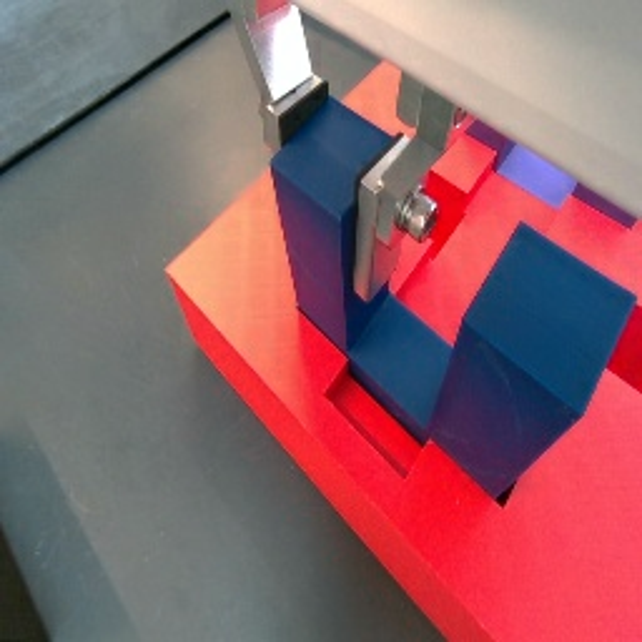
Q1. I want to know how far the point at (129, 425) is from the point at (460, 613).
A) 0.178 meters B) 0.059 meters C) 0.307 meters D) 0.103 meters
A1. A

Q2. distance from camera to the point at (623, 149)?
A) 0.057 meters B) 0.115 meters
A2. A

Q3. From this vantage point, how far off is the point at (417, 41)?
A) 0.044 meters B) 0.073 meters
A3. B

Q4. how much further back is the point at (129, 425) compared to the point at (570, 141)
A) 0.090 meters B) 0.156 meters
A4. B

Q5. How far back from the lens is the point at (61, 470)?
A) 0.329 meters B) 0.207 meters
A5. B

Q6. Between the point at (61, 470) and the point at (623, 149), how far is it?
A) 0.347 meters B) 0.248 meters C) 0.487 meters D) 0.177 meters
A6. B

